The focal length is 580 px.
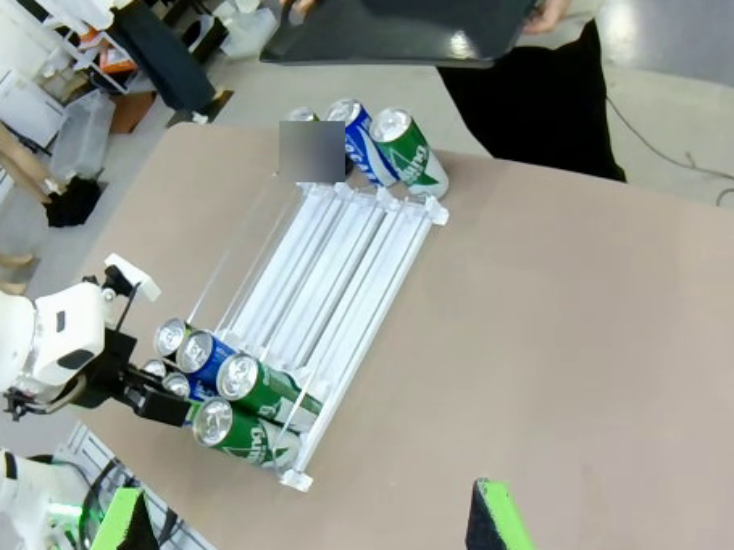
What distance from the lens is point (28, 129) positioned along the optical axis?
3109 millimetres

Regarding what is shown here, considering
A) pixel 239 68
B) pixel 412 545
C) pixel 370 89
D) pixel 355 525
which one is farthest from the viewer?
pixel 239 68

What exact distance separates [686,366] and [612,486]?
0.14 metres

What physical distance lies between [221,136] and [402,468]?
721mm

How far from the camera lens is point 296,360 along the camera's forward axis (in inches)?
28.40

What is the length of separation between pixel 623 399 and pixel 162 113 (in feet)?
9.58

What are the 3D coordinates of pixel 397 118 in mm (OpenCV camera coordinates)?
(36, -179, 657)

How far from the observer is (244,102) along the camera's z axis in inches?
104.81

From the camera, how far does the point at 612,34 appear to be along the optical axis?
1906mm

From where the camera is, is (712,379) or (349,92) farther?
(349,92)

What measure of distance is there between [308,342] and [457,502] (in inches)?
10.90

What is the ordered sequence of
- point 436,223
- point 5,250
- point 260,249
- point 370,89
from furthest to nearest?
point 5,250 → point 370,89 → point 260,249 → point 436,223

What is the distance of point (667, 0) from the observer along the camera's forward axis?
1.86 m

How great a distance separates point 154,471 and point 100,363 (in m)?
0.33

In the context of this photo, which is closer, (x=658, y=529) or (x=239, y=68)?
(x=658, y=529)

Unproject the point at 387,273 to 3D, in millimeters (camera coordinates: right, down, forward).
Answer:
(26, -2, 720)

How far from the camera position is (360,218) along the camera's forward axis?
782 millimetres

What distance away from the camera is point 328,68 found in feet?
8.17

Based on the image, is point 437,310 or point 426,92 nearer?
point 437,310

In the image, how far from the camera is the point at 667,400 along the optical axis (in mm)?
507

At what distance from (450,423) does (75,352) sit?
37.8 cm

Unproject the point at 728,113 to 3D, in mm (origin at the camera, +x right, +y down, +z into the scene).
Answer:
(1134, -515, 1554)

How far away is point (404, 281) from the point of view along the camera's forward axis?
71.2 cm
